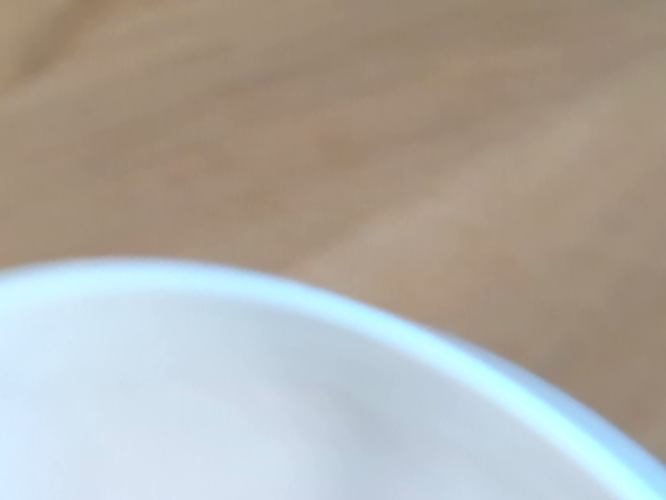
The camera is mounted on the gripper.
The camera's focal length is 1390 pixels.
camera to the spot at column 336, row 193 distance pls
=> The camera is 213 millimetres from the spot at column 336, row 193.
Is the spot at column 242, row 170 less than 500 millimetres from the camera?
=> yes
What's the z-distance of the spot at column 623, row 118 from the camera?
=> 199 millimetres or so.
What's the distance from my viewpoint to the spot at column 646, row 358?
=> 193 millimetres or so.
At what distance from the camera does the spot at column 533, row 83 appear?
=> It's 205 millimetres away.
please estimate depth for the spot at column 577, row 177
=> Around 200 millimetres.
